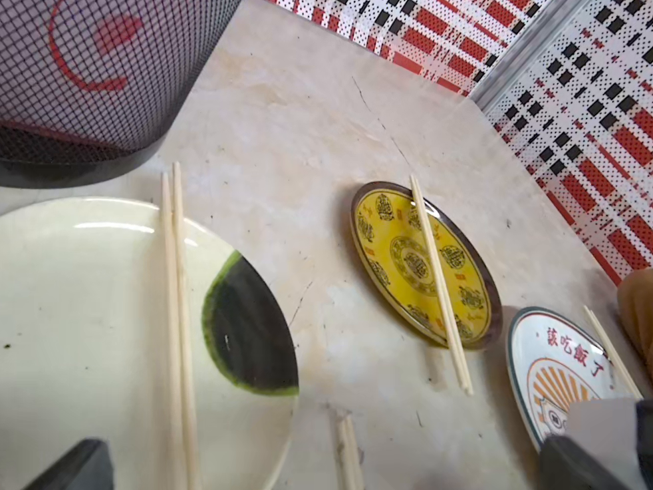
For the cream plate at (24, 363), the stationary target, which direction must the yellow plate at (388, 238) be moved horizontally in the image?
left
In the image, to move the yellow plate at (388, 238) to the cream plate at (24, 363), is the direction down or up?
down
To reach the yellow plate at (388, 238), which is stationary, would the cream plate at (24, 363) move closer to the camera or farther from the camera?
farther
